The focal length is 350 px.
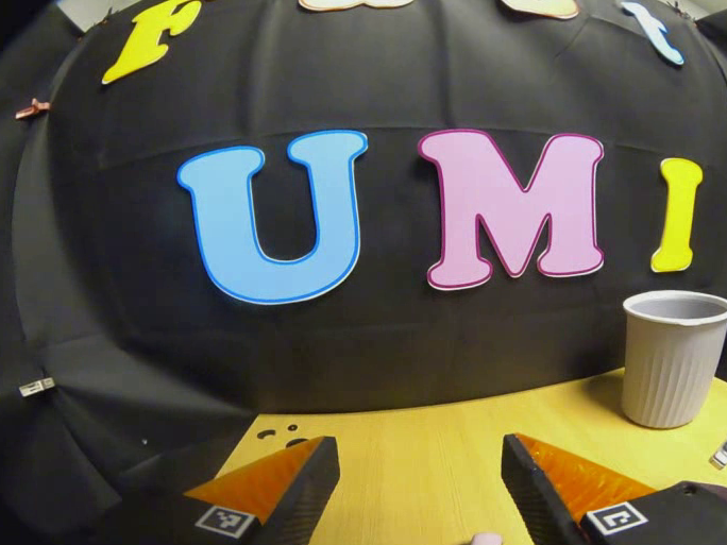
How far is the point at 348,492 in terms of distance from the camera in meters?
0.419

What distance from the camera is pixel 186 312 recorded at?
21.37 inches

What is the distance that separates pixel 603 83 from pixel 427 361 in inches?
27.25

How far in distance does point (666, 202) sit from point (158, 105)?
38.80 inches

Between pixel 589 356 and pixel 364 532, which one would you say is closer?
pixel 364 532

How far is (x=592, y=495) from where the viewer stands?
0.064 m

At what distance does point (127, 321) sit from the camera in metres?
0.558

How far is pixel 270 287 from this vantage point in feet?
1.698

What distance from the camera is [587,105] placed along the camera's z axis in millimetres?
441

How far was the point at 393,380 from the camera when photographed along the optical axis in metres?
0.573

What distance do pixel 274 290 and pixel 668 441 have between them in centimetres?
72.4

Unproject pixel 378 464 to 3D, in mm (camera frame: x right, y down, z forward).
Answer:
(14, 358, 478)

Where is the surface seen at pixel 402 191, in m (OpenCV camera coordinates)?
(0.055, -0.137, 0.490)

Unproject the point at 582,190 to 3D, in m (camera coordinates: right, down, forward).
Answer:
(0.363, -0.164, 0.473)

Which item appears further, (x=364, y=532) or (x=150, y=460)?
(x=150, y=460)

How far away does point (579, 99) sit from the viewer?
43.9 cm

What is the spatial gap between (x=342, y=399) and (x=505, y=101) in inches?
25.72

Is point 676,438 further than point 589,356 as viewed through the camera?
No

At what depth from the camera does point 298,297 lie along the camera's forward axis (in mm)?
522

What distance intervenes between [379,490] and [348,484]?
0.177 ft

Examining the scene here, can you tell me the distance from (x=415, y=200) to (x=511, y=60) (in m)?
0.338
